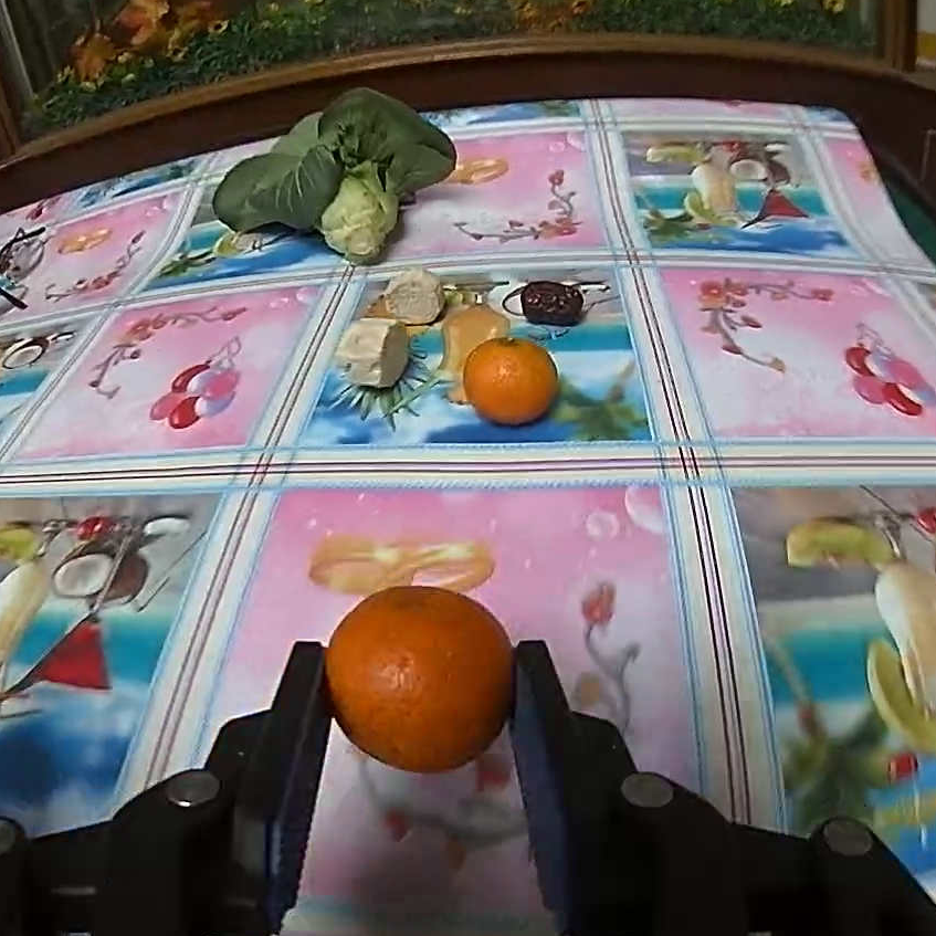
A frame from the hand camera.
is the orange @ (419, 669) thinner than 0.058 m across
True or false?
true

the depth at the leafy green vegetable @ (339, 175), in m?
About 0.316 m.

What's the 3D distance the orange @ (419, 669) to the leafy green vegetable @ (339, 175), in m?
It comes to 0.291 m.

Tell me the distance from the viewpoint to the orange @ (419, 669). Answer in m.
Approximately 0.096 m.

